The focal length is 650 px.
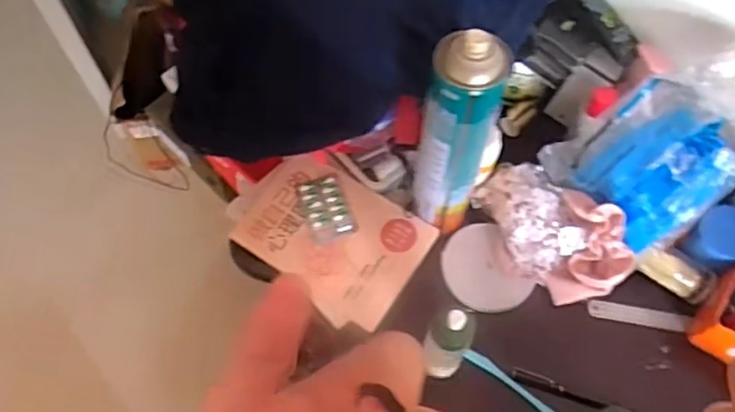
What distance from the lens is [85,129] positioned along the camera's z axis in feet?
7.496

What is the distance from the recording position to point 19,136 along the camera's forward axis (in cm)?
217.2

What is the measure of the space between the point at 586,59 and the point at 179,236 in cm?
204.5

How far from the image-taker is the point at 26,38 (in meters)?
2.127

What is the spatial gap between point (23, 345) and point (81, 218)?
48.4 centimetres

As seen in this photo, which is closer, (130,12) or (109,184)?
(130,12)

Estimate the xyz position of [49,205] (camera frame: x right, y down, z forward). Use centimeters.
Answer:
(-114.2, -0.1, 227.0)

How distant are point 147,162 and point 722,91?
1.394 meters

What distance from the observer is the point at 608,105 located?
28.75 inches

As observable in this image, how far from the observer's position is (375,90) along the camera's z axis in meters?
0.688

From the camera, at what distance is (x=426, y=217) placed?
2.508 feet

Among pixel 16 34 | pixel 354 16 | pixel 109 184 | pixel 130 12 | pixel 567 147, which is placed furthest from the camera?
pixel 109 184

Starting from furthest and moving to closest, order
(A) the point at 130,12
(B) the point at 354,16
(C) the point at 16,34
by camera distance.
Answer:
(C) the point at 16,34 > (A) the point at 130,12 > (B) the point at 354,16

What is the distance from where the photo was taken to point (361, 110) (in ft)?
2.295

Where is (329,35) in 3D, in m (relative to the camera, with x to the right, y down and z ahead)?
(-0.040, -0.178, 0.682)

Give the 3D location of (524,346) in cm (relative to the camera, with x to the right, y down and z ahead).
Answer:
(18.6, 16.8, 79.0)

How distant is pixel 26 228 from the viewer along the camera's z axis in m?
2.218

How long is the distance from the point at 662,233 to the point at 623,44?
0.217m

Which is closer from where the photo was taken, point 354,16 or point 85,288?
point 354,16

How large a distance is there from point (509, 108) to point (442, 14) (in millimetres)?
278

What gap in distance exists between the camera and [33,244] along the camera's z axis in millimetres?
2273

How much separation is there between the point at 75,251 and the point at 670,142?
7.131 ft
